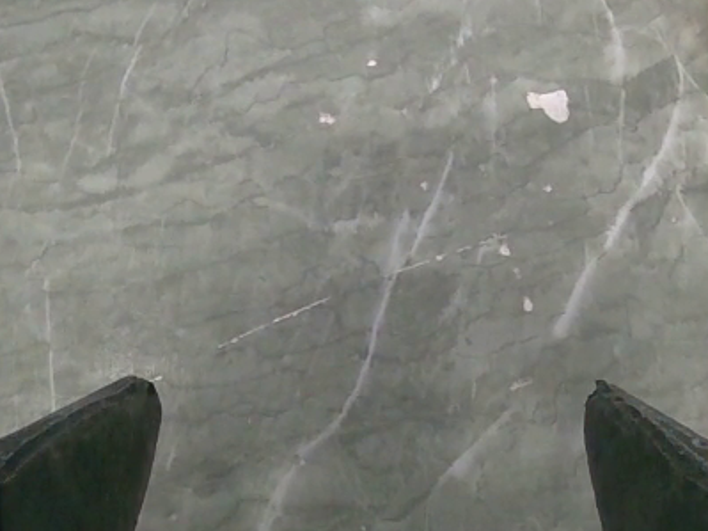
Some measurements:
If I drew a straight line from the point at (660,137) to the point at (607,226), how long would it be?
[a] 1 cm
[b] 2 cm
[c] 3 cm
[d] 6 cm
c
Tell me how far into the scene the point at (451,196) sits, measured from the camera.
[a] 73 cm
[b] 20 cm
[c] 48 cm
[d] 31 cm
b
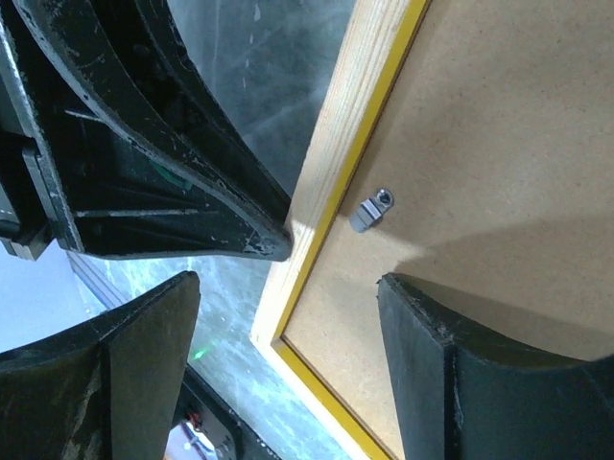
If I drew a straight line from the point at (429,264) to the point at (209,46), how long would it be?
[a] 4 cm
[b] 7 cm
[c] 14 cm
c
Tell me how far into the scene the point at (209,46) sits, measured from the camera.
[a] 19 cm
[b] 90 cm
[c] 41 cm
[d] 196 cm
a
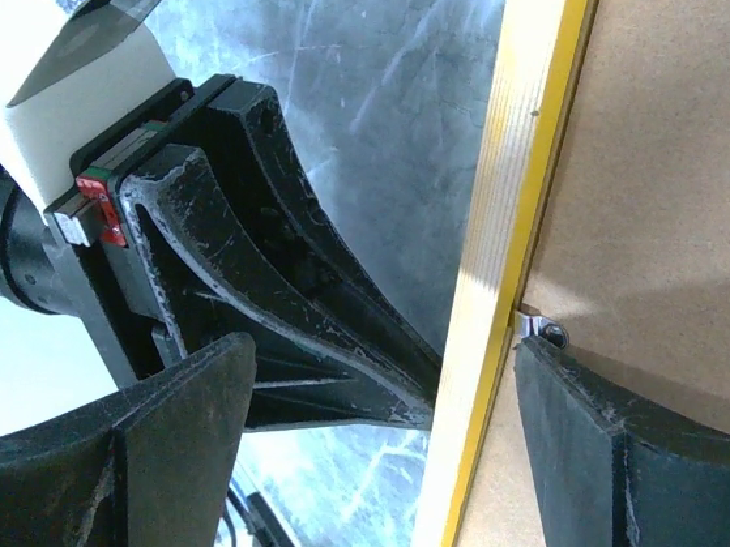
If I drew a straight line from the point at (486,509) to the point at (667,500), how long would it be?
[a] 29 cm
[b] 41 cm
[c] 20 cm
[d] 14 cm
d
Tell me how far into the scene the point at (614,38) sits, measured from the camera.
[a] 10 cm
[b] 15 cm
a
